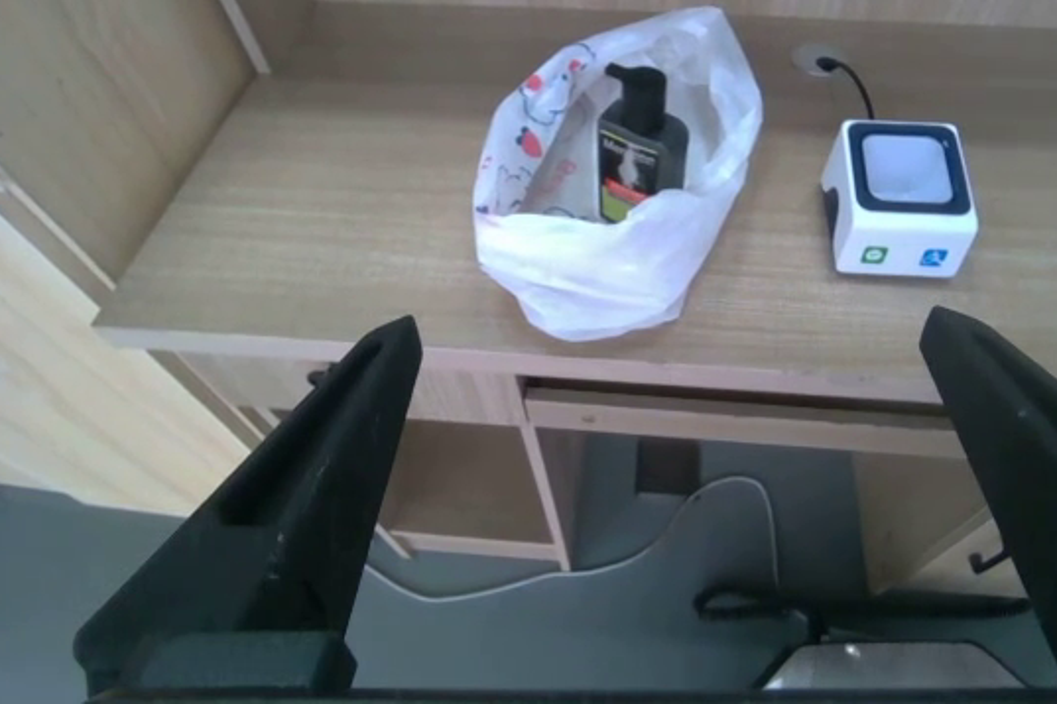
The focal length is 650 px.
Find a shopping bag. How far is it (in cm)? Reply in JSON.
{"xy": [591, 292], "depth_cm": 44.2}
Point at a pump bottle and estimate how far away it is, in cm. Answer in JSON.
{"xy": [638, 142], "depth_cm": 46.4}
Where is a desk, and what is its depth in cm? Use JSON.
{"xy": [333, 213], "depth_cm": 55.7}
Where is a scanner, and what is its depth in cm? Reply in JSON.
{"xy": [904, 183], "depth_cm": 49.1}
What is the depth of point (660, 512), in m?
1.141
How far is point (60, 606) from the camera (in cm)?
106.9
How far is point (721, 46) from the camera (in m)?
0.583
